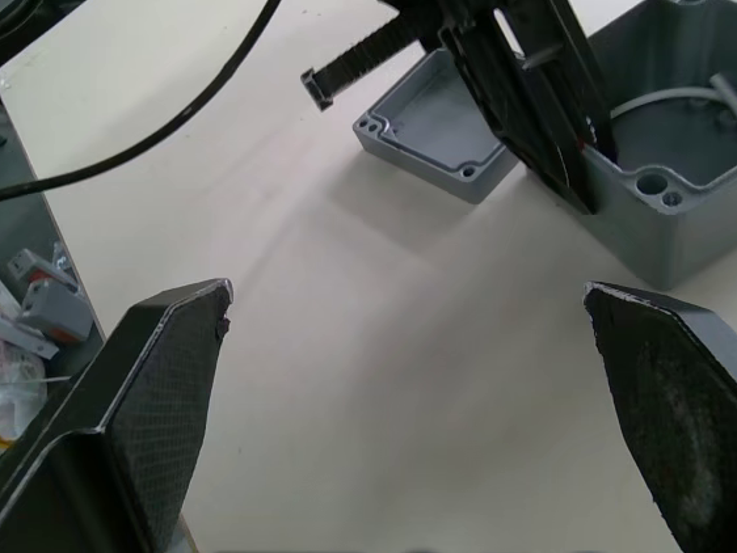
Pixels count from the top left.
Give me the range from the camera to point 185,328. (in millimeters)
79mm
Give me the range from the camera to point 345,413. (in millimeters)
179mm
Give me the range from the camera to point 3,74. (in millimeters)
542mm
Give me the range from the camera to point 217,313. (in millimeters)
97mm
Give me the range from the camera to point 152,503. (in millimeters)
66mm
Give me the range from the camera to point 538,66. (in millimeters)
150mm
